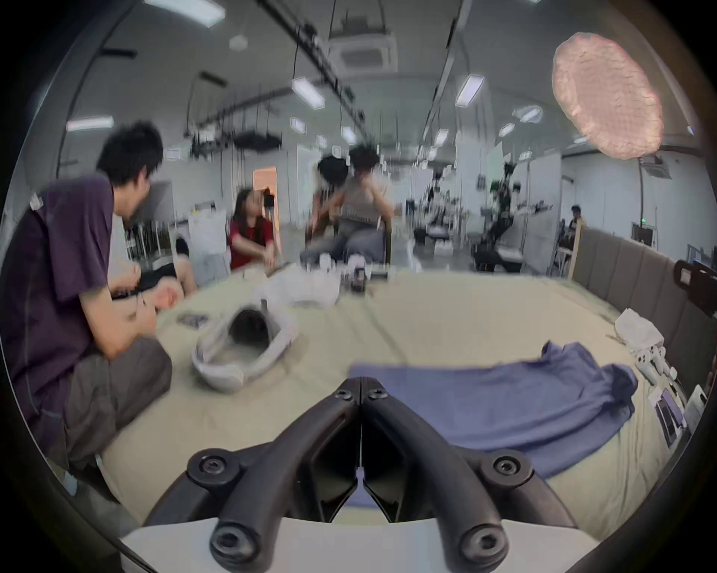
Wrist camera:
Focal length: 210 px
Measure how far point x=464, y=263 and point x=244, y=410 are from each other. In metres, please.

3.17 meters.

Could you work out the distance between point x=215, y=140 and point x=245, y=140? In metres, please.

1.23 meters.

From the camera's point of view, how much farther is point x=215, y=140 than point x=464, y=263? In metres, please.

1.90 meters.

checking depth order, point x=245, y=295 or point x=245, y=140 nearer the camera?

Point x=245, y=295.

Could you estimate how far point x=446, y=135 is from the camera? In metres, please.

5.31 meters.

